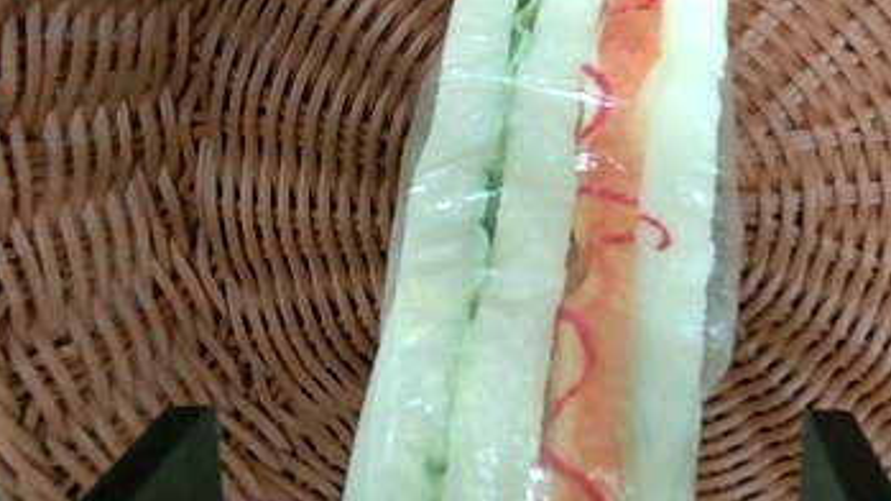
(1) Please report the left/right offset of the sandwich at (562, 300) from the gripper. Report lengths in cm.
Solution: 0.8 right
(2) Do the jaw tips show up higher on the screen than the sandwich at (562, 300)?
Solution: no
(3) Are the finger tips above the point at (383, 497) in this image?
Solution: yes
